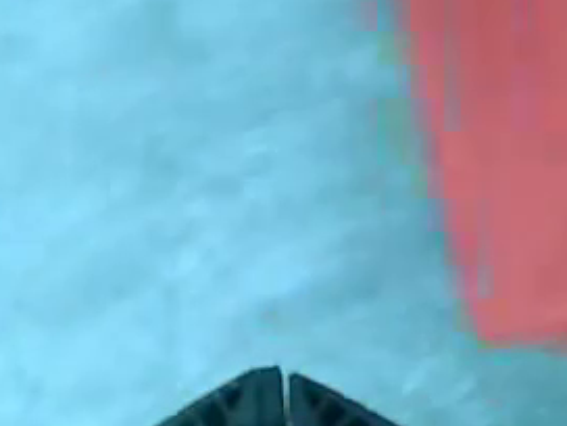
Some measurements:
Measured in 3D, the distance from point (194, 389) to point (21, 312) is 50 millimeters.
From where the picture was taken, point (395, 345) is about 246 millimeters away.
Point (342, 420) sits 121 millimeters from the camera.
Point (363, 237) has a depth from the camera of 243 millimeters.
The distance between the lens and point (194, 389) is 253 millimeters.
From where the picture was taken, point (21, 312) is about 254 millimeters away.
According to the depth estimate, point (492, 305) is 242 millimeters from the camera.
